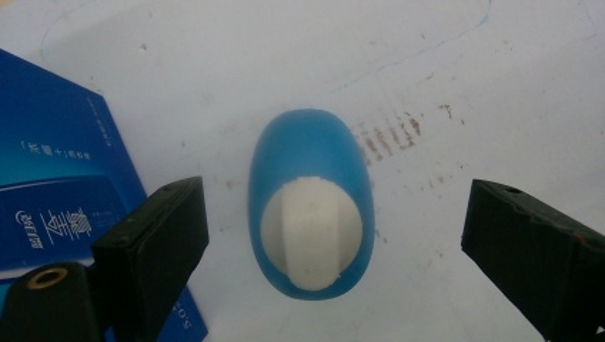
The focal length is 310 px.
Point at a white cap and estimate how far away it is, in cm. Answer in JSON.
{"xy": [311, 218], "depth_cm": 9.3}
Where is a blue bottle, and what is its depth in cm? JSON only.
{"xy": [310, 188], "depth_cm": 10.0}
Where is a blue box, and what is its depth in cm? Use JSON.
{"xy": [70, 183], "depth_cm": 20.2}
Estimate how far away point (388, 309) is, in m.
0.285
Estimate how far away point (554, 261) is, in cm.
6.5
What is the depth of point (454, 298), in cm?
28.3
